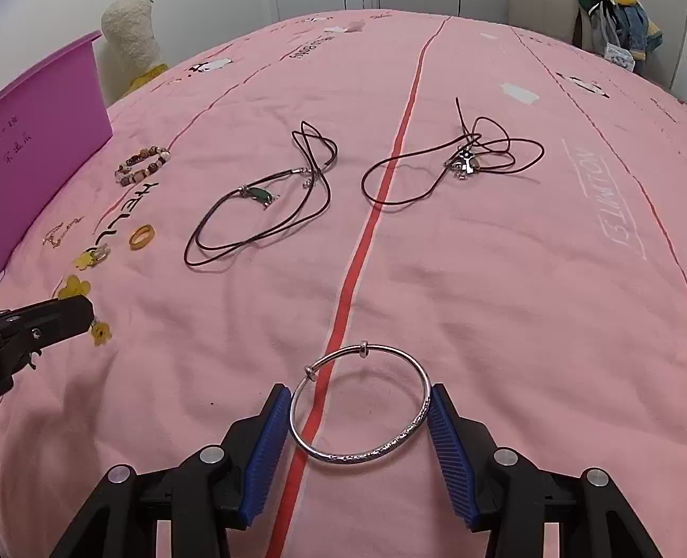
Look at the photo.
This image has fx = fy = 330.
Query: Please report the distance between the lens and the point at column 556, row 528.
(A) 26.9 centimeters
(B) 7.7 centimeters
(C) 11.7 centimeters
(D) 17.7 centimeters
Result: B
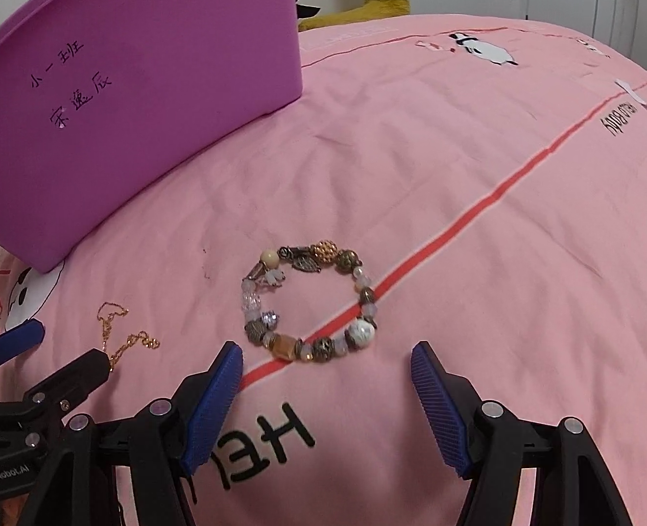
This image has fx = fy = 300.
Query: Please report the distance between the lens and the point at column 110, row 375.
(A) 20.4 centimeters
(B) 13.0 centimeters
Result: B
